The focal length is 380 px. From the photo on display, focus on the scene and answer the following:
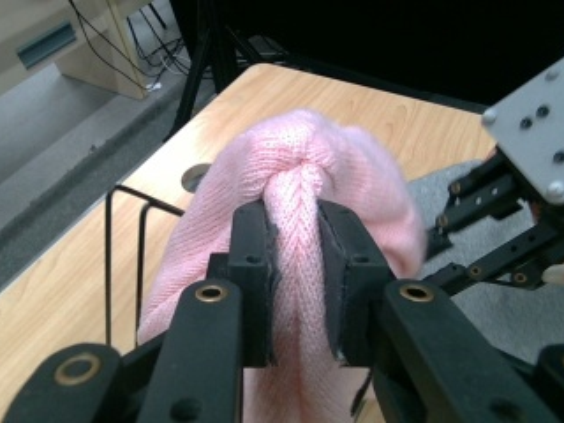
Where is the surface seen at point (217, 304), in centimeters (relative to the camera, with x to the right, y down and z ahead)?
(-1.1, 1.6, 6.6)

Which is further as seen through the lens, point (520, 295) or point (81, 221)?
point (81, 221)

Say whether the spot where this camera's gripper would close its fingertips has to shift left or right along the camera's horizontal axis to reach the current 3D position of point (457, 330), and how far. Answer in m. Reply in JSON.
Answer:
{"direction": "right", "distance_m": 0.027}

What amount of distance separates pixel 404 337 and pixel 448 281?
0.208 m

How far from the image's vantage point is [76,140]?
144.1 centimetres

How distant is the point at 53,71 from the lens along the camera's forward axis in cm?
178.3

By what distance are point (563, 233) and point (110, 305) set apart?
0.347m

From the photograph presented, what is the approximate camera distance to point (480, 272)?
23.6cm

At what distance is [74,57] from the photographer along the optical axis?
5.283ft

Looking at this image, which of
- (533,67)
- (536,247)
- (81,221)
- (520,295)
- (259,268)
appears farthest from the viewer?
(533,67)

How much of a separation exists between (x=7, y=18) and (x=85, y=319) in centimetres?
116.7

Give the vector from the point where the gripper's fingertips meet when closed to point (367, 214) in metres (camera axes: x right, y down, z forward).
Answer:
(0.027, -0.007, 0.016)

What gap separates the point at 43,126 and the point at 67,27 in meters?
0.474

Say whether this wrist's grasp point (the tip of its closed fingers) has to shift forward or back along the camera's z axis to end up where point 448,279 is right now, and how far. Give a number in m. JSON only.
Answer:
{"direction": "forward", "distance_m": 0.137}

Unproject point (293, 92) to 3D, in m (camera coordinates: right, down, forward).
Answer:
(0.015, -0.169, 0.546)

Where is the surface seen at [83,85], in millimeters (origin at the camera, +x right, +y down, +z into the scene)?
(-911, -580, 1685)

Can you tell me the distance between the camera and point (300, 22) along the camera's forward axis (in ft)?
4.877

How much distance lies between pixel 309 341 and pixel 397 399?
0.077 feet

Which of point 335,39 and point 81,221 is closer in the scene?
point 81,221

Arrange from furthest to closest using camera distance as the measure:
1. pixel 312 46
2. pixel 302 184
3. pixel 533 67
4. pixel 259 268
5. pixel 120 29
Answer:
pixel 312 46 > pixel 120 29 > pixel 533 67 > pixel 302 184 > pixel 259 268

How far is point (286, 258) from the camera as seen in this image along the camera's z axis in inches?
3.40

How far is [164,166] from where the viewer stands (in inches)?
18.39

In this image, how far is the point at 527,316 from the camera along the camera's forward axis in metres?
0.325

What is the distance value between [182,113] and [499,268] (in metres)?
1.339

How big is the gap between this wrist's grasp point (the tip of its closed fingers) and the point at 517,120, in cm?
13.5

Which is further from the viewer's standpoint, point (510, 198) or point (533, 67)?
point (533, 67)

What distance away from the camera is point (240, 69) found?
157.2cm
